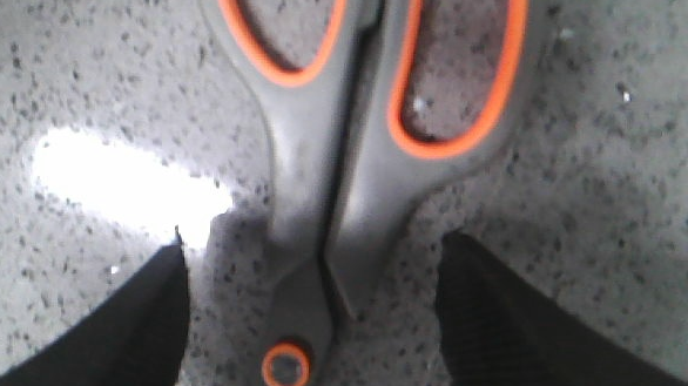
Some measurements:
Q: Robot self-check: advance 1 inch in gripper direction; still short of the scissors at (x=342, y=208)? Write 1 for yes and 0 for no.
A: 0
